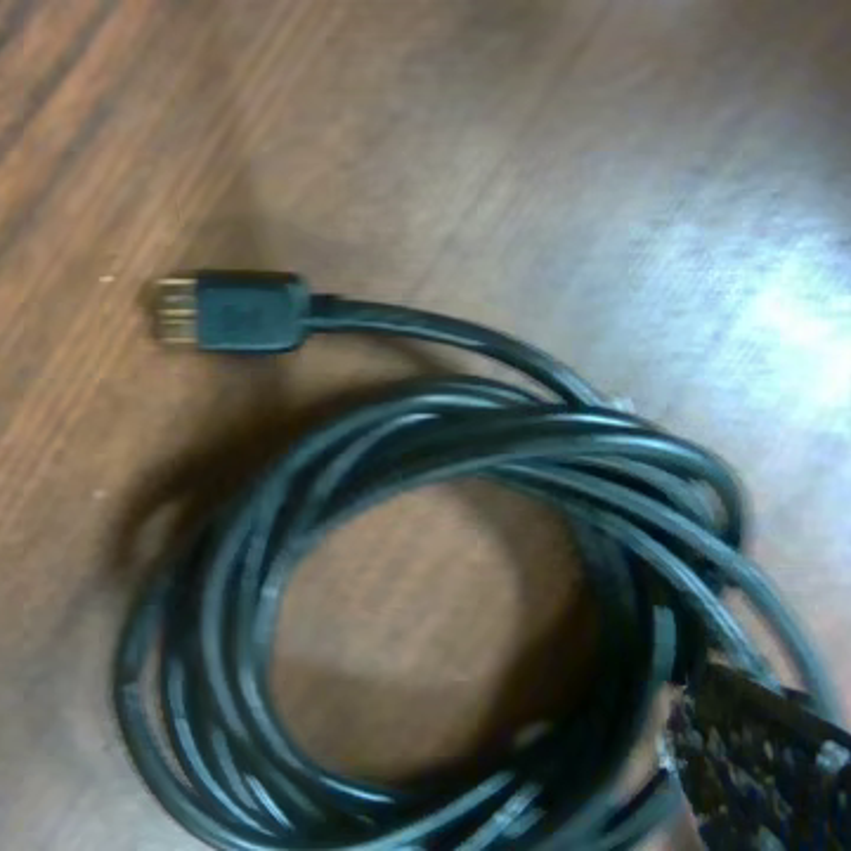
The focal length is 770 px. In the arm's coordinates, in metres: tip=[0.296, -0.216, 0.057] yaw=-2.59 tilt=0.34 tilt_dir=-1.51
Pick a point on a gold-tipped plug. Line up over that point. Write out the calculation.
Gold-tipped plug: pixel (176, 332)
Where the gripper would land: (276, 556)
Offset right in the picture ≈ -0.018 m
Offset up in the picture ≈ 0.043 m
Picture right, in the arm's axes = (cos(yaw), sin(yaw)) = (cos(-2.59), sin(-2.59)) = (-0.852, -0.524)
Picture up, in the arm's axes = (-sin(yaw), cos(yaw)) = (0.524, -0.852)
Move = offset right × picture right + offset up × picture up = -0.018 × (-0.852, -0.524) + 0.043 × (0.524, -0.852) = (0.038, -0.027) m
Target = tip + move = (0.296, -0.216) + (0.038, -0.027) = (0.334, -0.243) m
Length of the move = √(0.038² + (-0.027)²) = 0.047 m
Lined up to begin with (within 0.02 m)? 0.047 ≥ 0.02, so no
